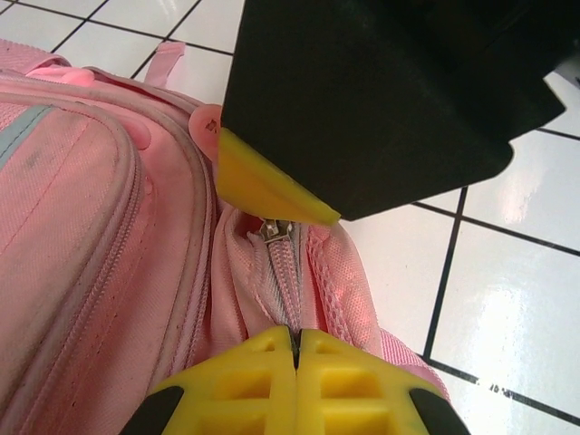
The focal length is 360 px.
Check whether the grey zip near (x=288, y=291) lies at a greater depth than the point at (x=538, y=159). Return JSON. -> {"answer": false}
Say the depth of the point at (x=82, y=233). In centimetres, please. Return JSON. -> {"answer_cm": 11.9}
Tell me the distance from the viewpoint to the point at (x=346, y=44). In centimetres, please. Return JSON. -> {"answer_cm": 5.2}
Tell me whether the point at (x=84, y=218) is closer to the camera than the point at (x=371, y=227). Return JSON. -> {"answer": true}
What depth would a depth sensor at the camera report for the point at (x=515, y=353) in centimetres? Return JSON. -> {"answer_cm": 20.2}
